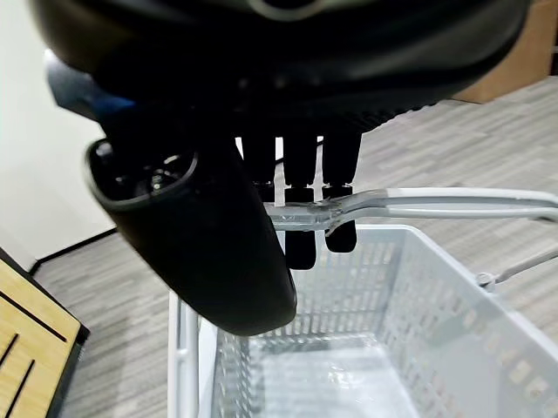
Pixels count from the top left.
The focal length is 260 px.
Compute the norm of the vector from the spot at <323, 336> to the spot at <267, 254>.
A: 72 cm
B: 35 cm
B
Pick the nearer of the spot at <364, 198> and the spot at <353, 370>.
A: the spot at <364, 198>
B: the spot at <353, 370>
A
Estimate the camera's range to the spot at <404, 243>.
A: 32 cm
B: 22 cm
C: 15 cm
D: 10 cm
A
